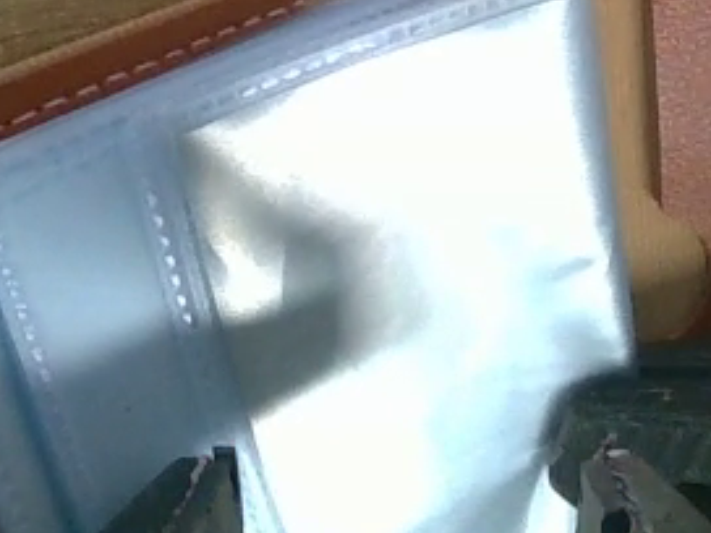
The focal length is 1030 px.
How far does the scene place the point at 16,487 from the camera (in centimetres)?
8.7

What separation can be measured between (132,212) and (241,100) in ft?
0.045

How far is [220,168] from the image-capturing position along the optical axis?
92mm

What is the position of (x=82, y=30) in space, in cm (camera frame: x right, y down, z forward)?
(-2.4, -2.1, 8.9)

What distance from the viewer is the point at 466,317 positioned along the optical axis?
0.117 m

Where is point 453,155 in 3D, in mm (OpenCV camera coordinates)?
(10, -12, 106)

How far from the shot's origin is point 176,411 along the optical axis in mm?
96

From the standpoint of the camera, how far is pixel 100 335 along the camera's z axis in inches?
3.49

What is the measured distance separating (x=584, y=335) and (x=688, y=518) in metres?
0.052

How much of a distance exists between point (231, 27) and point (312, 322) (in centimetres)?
3.0

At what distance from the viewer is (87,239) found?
0.281ft

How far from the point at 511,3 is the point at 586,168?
0.023 metres

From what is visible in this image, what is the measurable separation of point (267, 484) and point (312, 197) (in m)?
0.030

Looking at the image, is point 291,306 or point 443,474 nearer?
point 291,306

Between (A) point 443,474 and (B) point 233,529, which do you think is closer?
(B) point 233,529

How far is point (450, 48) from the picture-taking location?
0.101 meters

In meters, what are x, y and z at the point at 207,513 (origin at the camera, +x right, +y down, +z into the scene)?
(-0.012, 0.020, 0.089)

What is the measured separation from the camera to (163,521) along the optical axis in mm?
83

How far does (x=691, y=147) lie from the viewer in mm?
127
